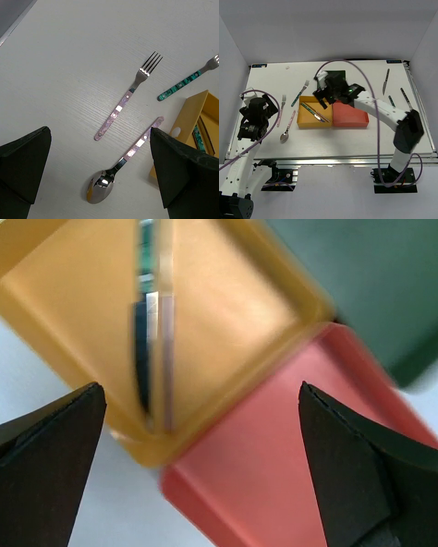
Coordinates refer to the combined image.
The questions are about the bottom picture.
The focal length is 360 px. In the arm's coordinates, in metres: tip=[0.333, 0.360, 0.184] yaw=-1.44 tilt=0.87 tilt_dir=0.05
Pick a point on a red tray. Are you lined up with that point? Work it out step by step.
Red tray: pixel (290, 457)
Going straight down, the gripper lands at: (191, 365)
Offset right in the image ≈ 0.092 m
Offset up in the image ≈ -0.087 m
Image right, in the arm's axes = (cos(yaw), sin(yaw)) = (cos(-1.44), sin(-1.44)) = (0.130, -0.991)
Image up, in the arm's axes = (-sin(yaw), cos(yaw)) = (0.991, 0.130)
Move = offset right × image right + offset up × image up = 0.092 × (0.130, -0.991) + (-0.087) × (0.991, 0.130) = (-0.074, -0.102) m
New position = tip + move = (0.333, 0.360) + (-0.074, -0.102) = (0.259, 0.258) m
Distance to move = √((-0.074)² + (-0.102)²) = 0.126 m
Lined up (within 0.02 m)? 0.126 ≥ 0.02, so no
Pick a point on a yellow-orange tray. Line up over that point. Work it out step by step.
Yellow-orange tray: pixel (58, 300)
Going straight down, the gripper lands at: (191, 365)
Offset right in the image ≈ -0.113 m
Offset up in the image ≈ 0.054 m
Image right, in the arm's axes = (cos(yaw), sin(yaw)) = (cos(-1.44), sin(-1.44)) = (0.130, -0.991)
Image up, in the arm's axes = (-sin(yaw), cos(yaw)) = (0.991, 0.130)
Move = offset right × image right + offset up × image up = -0.113 × (0.130, -0.991) + 0.054 × (0.991, 0.130) = (0.039, 0.119) m
New position = tip + move = (0.333, 0.360) + (0.039, 0.119) = (0.372, 0.479) m
Distance to move = √(0.039² + 0.119²) = 0.125 m
Lined up to begin with (within 0.02 m)? 0.125 ≥ 0.02, so no
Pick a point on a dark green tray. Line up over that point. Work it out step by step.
Dark green tray: pixel (391, 244)
Going straight down, the gripper lands at: (191, 365)
Offset right in the image ≈ 0.183 m
Offset up in the image ≈ 0.111 m
Image right, in the arm's axes = (cos(yaw), sin(yaw)) = (cos(-1.44), sin(-1.44)) = (0.130, -0.991)
Image up, in the arm's axes = (-sin(yaw), cos(yaw)) = (0.991, 0.130)
Move = offset right × image right + offset up × image up = 0.183 × (0.130, -0.991) + 0.111 × (0.991, 0.130) = (0.134, -0.167) m
New position = tip + move = (0.333, 0.360) + (0.134, -0.167) = (0.467, 0.193) m
Distance to move = √(0.134² + (-0.167)²) = 0.214 m
Lined up to begin with (within 0.02 m)? 0.214 ≥ 0.02, so no
